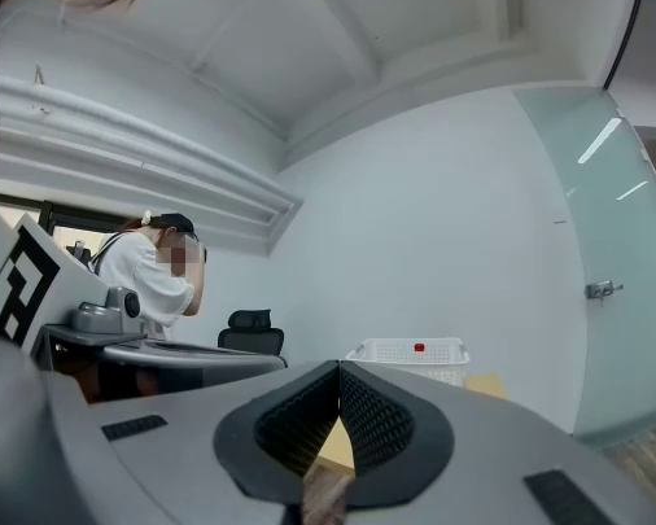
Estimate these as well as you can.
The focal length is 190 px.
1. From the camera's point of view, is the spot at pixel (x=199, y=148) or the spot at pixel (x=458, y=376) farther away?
The spot at pixel (x=199, y=148) is further away.
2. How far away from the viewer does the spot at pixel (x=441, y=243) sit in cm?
That's 106.3 cm.
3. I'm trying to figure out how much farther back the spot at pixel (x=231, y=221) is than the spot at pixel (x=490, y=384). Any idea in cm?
The spot at pixel (x=231, y=221) sits 109.0 cm further back.
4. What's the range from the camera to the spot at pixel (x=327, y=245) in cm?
Estimated at 152.1 cm.
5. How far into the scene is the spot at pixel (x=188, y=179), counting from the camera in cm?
124.0 cm or so.
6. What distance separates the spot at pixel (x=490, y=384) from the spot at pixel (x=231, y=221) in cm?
Estimated: 202.2 cm.
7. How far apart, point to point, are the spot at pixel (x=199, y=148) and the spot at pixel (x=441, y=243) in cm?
Somewhere around 157.4 cm.
